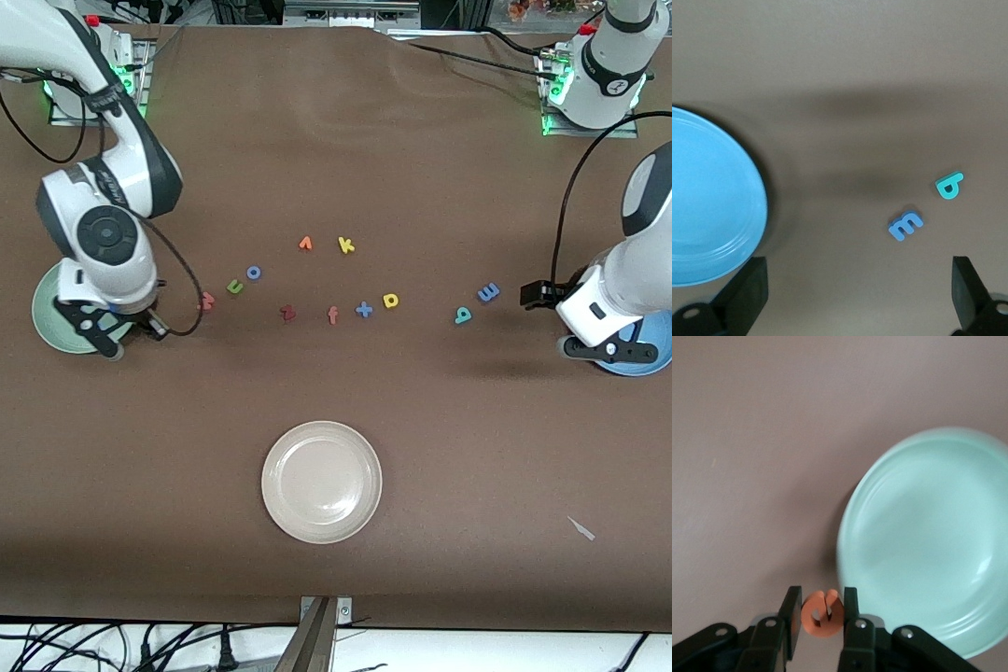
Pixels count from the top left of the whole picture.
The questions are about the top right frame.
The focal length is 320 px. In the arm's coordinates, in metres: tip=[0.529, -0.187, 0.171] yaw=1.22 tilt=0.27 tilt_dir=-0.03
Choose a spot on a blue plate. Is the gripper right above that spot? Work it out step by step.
Blue plate: at (682, 190)
Going straight down, the gripper lands at: (855, 146)
Error right in the image ≈ -0.180 m
Error up in the image ≈ -0.037 m
Image right, in the arm's axes = (cos(yaw), sin(yaw)) = (cos(1.22), sin(1.22)) = (0.344, 0.939)
Image up, in the arm's axes = (-sin(yaw), cos(yaw)) = (-0.939, 0.344)
Move = error right × image right + error up × image up = -0.180 × (0.344, 0.939) + (-0.037) × (-0.939, 0.344) = (-0.027, -0.182) m
Target = tip + move = (0.529, -0.187) + (-0.027, -0.182) = (0.502, -0.369) m
Distance to move = √((-0.027)² + (-0.182)²) = 0.184 m
Lined up (within 0.02 m)? 0.184 ≥ 0.02, so no
